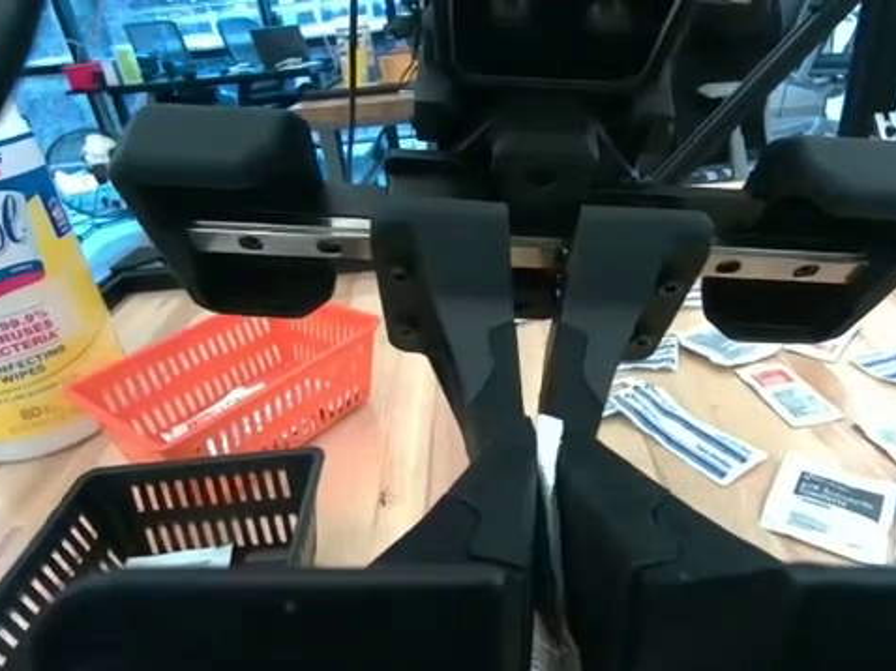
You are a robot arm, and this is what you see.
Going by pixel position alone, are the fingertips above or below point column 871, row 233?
Below.

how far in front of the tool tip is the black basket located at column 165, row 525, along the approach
~14.3 cm.

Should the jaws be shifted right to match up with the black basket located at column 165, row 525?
Nope.

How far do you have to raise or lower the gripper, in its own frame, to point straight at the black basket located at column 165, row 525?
12.4 cm down.

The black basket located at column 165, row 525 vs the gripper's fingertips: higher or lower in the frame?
Lower.

